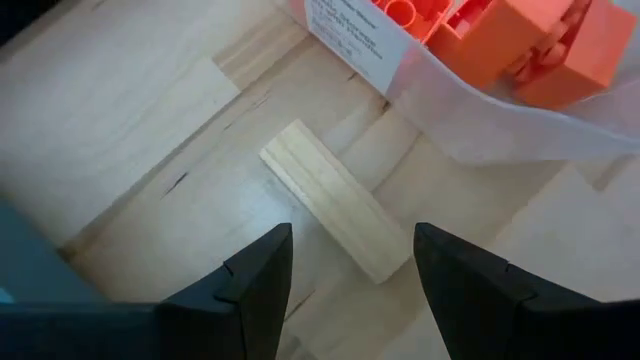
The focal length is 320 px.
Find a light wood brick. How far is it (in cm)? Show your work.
Pixel: (338, 212)
Endpoints: (278, 135), (399, 268)
Span in the image = sqrt((399 - 278)^2 + (268 - 135)^2) = 180 px
True span ≈ 7.6 cm
Distance from the camera = focal length * true span / span in the image = 320 * 7.6 / 180 = 13.5 cm
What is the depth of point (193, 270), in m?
0.146
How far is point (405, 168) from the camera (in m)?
0.153
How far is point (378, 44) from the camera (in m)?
0.119
